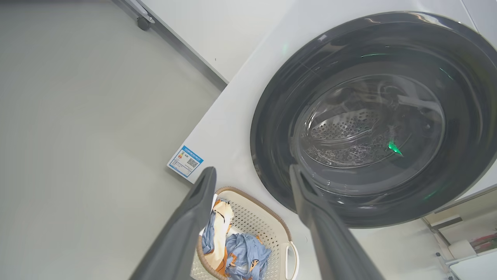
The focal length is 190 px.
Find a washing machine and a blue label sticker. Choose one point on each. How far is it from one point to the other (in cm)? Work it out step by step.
Washing machine: at (358, 98), depth ≈ 39.6 cm
Blue label sticker: at (185, 162), depth ≈ 53.3 cm
Difference in the image plane ≈ 43.0 cm
Depth difference = 53.3 − 39.6 = 13.7 cm
Straight-line distance = √(difference in the image plane² + depth difference²) = √(43.0² + 13.7²) = 45.1 cm
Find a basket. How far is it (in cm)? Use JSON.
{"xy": [256, 221], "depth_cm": 59.3}
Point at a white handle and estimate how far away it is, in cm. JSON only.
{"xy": [290, 244], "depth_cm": 55.2}
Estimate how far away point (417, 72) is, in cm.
32.4
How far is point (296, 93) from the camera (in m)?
0.373
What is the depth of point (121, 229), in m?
0.425
